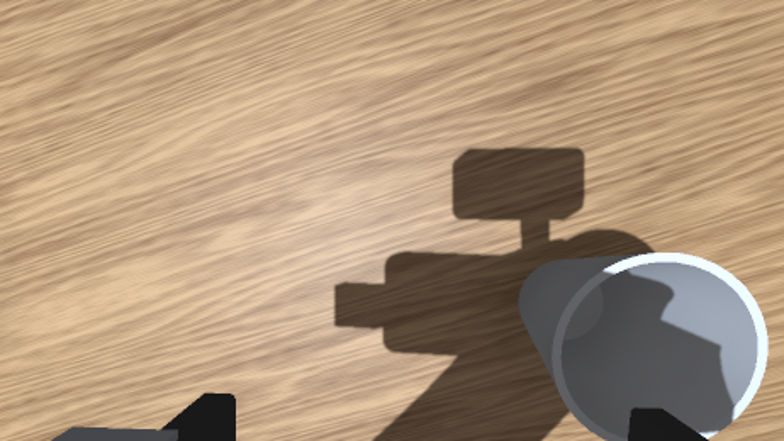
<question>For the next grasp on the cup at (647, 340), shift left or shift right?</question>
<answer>right</answer>
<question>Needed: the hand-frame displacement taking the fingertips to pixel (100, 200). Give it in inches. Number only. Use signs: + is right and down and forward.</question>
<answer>[-7.3, -2.9, 5.1]</answer>
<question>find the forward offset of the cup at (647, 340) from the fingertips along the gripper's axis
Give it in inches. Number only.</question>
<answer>2.7</answer>
